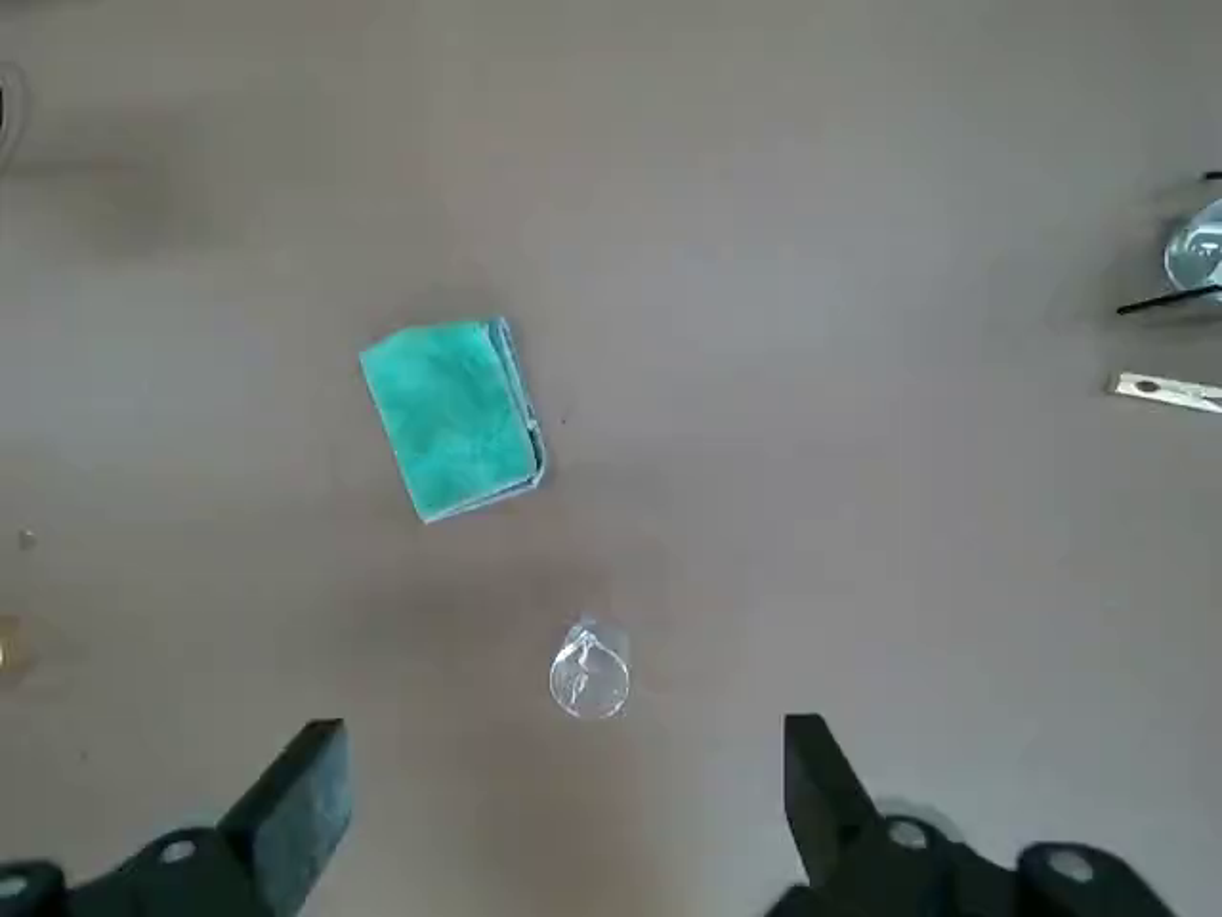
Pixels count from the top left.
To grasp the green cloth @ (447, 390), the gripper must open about 4.4 inches.
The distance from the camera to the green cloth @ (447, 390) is 22.9 inches.
